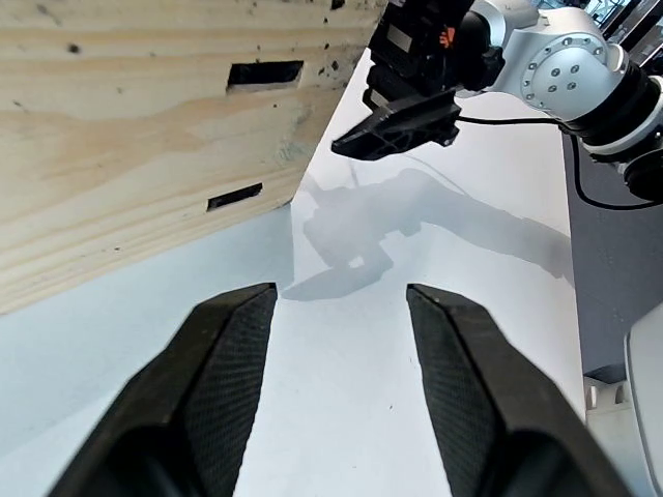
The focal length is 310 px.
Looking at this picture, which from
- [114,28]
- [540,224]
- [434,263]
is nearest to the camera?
[114,28]

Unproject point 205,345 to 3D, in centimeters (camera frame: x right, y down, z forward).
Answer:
(-2.6, 1.5, 6.1)

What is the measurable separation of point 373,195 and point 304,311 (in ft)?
0.474

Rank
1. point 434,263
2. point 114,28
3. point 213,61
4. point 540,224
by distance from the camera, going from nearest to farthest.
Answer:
point 114,28 < point 213,61 < point 434,263 < point 540,224

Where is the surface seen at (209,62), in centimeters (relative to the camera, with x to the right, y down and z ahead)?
(-4.5, -7.3, 11.0)

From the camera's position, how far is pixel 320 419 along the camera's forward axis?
6.47 inches

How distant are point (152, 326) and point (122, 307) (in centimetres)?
1.9

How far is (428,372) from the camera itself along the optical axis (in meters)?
0.081

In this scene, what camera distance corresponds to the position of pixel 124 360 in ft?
0.490

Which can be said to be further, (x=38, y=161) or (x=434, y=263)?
(x=434, y=263)

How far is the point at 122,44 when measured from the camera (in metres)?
0.088

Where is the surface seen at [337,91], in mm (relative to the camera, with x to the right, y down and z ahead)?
(0, -99, 173)

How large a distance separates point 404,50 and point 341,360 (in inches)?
7.59

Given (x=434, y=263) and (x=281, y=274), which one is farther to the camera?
(x=434, y=263)

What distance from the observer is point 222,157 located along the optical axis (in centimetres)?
15.4

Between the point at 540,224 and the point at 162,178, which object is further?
the point at 540,224

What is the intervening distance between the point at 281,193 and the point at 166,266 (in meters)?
0.091

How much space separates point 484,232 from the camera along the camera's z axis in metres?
0.323

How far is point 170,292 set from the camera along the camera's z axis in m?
0.176

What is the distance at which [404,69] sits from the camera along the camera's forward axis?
0.197 m

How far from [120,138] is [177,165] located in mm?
29

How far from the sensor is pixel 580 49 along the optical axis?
217 millimetres

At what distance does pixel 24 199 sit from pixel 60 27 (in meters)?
0.060
